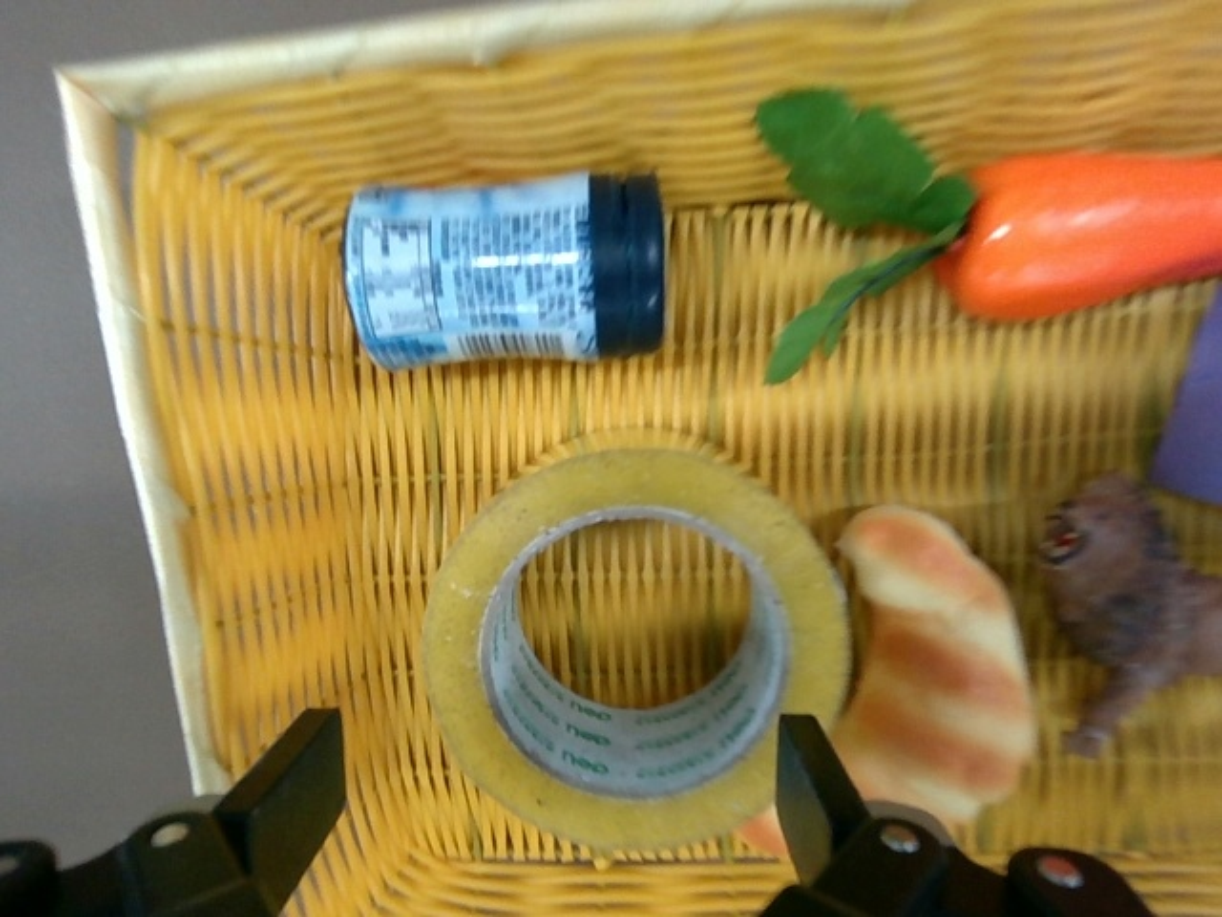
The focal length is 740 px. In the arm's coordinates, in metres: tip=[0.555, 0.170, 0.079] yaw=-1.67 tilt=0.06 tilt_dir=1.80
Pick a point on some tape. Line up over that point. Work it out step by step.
Tape: at (636, 646)
Going straight down, the gripper lands at: (594, 608)
Error right in the picture ≈ 0.014 m
Error up in the picture ≈ -0.015 m
Picture right, in the arm's axes = (cos(yaw), sin(yaw)) = (cos(-1.67), sin(-1.67)) = (-0.099, -0.995)
Picture up, in the arm's axes = (-sin(yaw), cos(yaw)) = (0.995, -0.099)
Move = error right × picture right + error up × picture up = 0.014 × (-0.099, -0.995) + (-0.015) × (0.995, -0.099) = (-0.016, -0.012) m
Target = tip + move = (0.555, 0.170) + (-0.016, -0.012) = (0.539, 0.158) m
Distance to move = √((-0.016)² + (-0.012)²) = 0.02000 m
Lined up before the move (within 0.02 m)? 0.02000 ≥ 0.02, so no
